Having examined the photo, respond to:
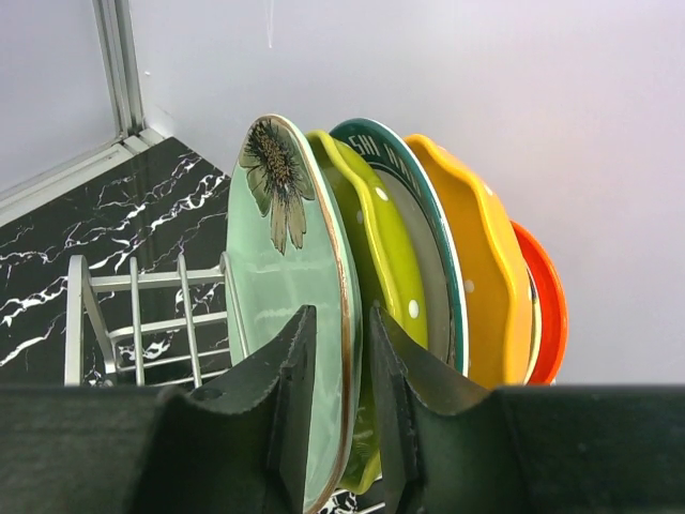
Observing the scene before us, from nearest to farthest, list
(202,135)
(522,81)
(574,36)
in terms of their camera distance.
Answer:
(574,36), (522,81), (202,135)

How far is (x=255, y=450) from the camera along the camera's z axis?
0.054m

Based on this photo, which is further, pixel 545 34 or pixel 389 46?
pixel 389 46

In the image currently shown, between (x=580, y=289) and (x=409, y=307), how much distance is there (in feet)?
1.167

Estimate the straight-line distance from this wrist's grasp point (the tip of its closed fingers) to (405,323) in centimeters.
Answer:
2.4

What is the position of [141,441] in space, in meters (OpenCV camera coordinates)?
(-0.016, 0.014, 0.032)

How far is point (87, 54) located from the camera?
0.546m

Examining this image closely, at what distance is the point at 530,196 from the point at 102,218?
51.2cm

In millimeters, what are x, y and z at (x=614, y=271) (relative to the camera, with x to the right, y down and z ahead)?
(259, 9, 401)

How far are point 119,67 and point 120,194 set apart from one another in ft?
0.594

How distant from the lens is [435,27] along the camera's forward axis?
1.157 feet

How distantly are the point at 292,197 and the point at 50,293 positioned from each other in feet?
1.321

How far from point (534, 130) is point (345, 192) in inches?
10.37

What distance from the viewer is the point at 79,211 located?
53.6cm

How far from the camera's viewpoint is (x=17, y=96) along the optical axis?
50.8 centimetres

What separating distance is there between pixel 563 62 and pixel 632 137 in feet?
0.263

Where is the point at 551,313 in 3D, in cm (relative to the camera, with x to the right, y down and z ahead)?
(12.7, 3.2, 25.8)

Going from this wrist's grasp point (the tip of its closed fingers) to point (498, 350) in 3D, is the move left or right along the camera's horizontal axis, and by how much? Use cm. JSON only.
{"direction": "right", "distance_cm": 6.8}

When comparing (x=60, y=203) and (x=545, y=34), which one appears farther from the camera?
(x=60, y=203)

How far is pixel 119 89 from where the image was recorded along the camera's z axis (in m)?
0.607

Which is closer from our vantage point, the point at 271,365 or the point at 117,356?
the point at 271,365

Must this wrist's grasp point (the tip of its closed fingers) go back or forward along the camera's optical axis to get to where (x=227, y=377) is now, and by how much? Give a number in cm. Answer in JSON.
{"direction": "back", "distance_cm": 6.5}

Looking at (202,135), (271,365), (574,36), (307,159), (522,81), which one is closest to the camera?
(271,365)

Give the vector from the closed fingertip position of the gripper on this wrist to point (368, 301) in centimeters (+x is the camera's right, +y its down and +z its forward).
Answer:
(1.0, -0.4, 1.0)

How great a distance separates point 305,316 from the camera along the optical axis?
13.0cm

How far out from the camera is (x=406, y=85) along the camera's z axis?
0.398m

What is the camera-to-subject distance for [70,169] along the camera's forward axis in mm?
592
